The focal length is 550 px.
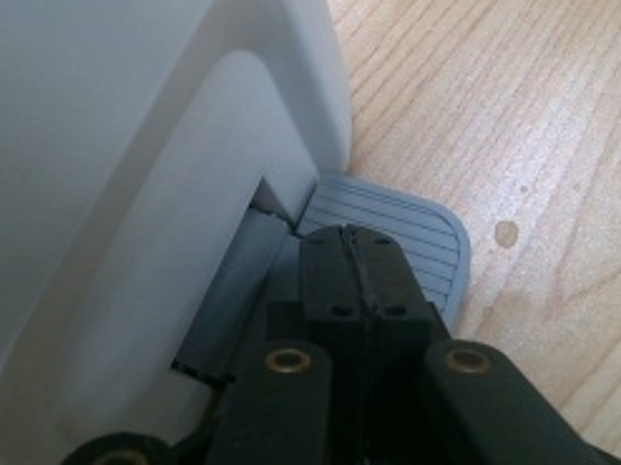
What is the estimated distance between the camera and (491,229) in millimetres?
121

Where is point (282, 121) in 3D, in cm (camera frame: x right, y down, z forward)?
(-0.5, -2.1, 10.2)

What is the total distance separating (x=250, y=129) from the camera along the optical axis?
0.092 m

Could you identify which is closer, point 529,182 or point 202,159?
point 202,159

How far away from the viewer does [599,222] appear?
0.381 ft

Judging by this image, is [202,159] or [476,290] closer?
[202,159]

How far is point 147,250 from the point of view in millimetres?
73

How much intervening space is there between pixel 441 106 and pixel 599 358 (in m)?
0.067

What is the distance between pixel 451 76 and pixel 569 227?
0.157 feet

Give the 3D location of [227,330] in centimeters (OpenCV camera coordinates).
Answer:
(-1.3, 1.6, 8.7)

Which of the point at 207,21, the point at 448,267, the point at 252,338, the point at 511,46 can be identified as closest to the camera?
the point at 207,21

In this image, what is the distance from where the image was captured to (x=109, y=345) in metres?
0.071

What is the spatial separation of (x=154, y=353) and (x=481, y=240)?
7.3cm

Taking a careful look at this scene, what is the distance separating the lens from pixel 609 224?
0.378 ft

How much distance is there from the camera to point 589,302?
0.110m

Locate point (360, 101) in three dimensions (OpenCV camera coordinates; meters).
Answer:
(0.013, -0.034, 0.142)

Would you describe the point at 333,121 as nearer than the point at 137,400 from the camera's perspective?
No

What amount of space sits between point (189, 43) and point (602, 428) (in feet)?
0.318

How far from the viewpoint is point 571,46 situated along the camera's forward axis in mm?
134

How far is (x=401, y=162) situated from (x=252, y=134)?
0.051 meters

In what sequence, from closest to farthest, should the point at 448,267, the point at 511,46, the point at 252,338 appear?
the point at 252,338, the point at 448,267, the point at 511,46

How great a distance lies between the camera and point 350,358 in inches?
2.94
